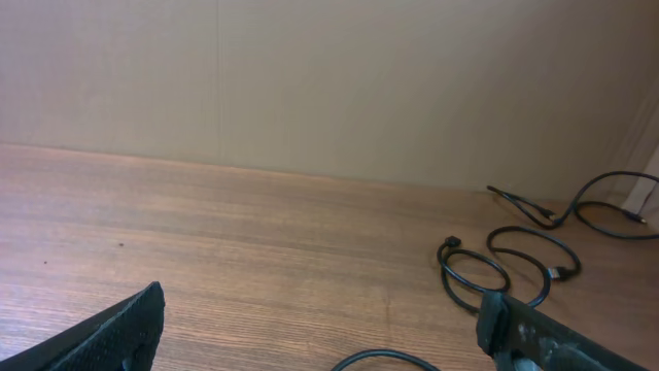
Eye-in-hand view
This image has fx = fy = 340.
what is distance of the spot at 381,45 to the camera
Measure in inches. About 21.3 inches.
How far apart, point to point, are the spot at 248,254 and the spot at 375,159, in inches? About 12.4 inches.
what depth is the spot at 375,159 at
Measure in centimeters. About 62.6 centimeters.
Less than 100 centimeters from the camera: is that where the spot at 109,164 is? Yes.
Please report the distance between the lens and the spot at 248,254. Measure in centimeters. About 41.0 centimeters.
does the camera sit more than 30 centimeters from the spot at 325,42 Yes.
